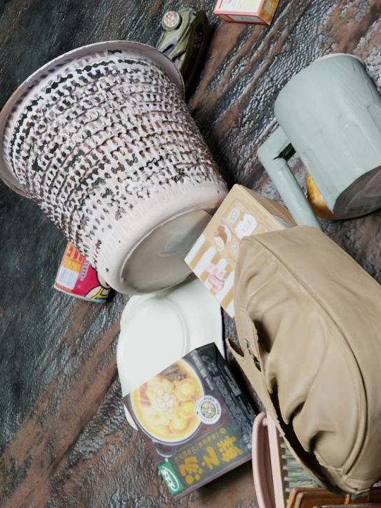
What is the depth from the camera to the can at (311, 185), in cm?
60.2
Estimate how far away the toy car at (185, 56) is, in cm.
77.7
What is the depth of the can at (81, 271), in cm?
80.0
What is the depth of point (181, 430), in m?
0.603
